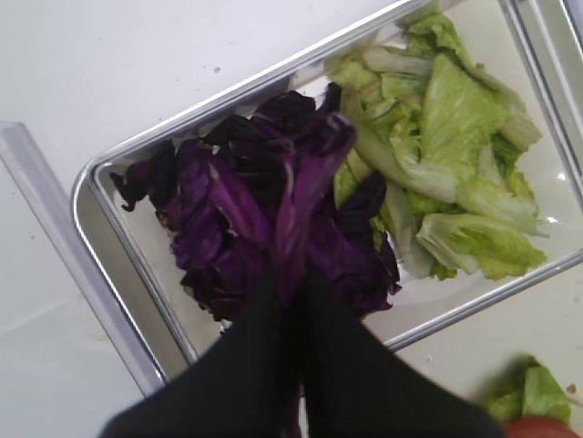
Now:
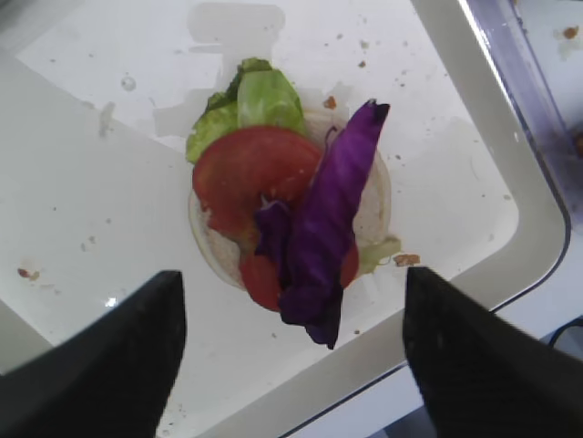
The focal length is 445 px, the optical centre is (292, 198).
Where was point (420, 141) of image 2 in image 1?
out of view
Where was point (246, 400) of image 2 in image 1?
out of view
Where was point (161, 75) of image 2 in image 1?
[455, 356]
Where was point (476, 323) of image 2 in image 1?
on the gripper
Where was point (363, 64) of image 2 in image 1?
out of view
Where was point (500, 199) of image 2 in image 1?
out of view
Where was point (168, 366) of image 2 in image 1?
on the gripper
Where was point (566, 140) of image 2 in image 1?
out of view
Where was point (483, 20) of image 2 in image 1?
out of view
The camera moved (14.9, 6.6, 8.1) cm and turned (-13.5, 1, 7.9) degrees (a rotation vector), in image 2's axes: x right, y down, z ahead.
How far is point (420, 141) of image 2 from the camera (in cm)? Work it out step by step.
Same point in image 1: out of view, so can't triangulate
Depth ≈ 20.8 cm
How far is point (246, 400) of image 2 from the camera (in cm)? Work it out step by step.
Same point in image 1: out of view, so can't triangulate
Depth ≈ 25.5 cm
